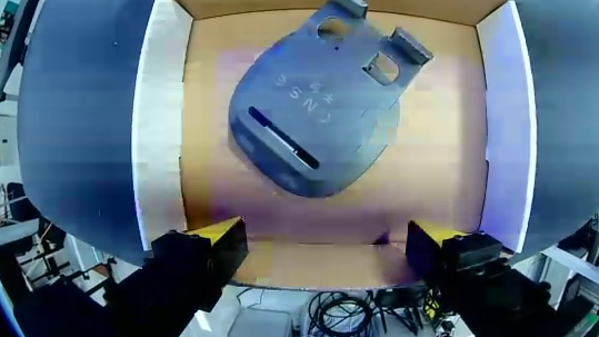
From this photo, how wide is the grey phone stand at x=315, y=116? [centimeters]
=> 6.9
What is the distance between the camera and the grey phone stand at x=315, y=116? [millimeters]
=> 99
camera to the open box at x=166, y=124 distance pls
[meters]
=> 0.110
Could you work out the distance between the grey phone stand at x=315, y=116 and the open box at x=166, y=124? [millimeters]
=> 86
